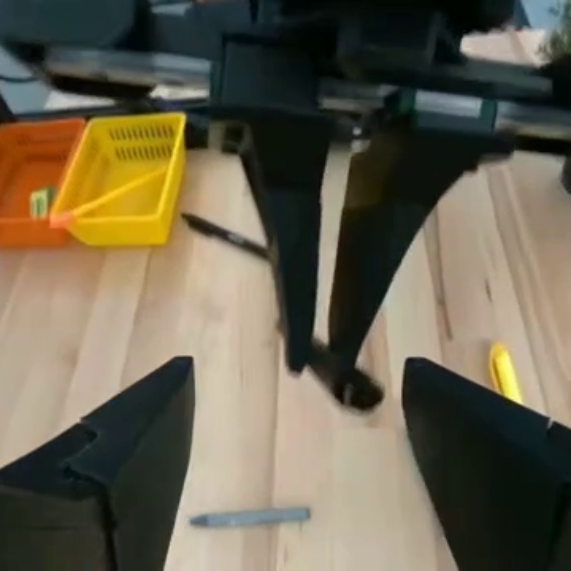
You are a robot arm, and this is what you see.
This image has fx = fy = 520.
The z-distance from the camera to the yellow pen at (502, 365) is 0.40 m.
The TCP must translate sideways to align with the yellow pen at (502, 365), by 0.18 m to the right.
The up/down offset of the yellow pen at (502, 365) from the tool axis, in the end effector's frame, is 0.14 m down.
